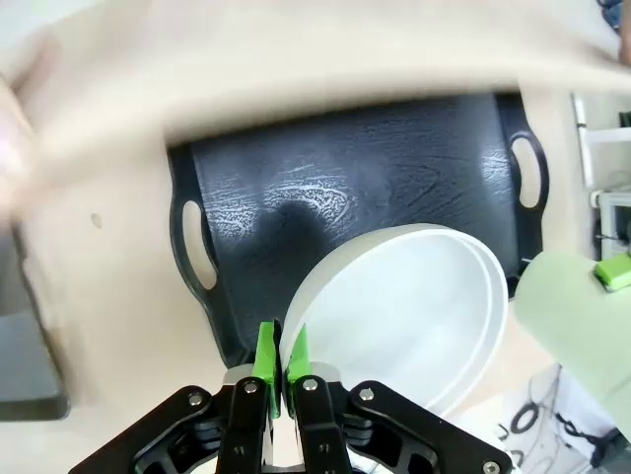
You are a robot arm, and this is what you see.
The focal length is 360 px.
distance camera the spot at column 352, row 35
roughly 33.3 centimeters

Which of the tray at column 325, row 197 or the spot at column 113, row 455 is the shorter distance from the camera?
the spot at column 113, row 455

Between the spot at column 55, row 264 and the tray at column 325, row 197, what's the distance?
roughly 29.7 centimeters

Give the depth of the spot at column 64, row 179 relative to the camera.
roughly 30.6 centimeters

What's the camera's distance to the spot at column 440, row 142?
roughly 36.2 centimeters

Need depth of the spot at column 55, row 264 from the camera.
roughly 31.6 centimeters

